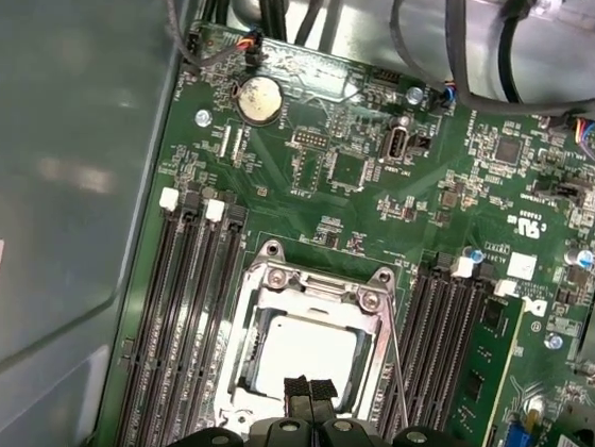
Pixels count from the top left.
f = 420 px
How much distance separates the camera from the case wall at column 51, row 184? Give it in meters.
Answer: It's about 0.111 m away.
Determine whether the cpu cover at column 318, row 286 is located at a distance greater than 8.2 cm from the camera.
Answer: Yep.
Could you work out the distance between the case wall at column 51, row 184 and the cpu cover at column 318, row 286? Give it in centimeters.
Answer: I'd say 12.2 cm.
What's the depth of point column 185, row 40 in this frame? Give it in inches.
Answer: Approximately 7.6 in.
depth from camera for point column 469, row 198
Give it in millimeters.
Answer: Close to 207 mm.
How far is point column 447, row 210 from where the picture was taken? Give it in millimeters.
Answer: The camera is 207 mm from point column 447, row 210.
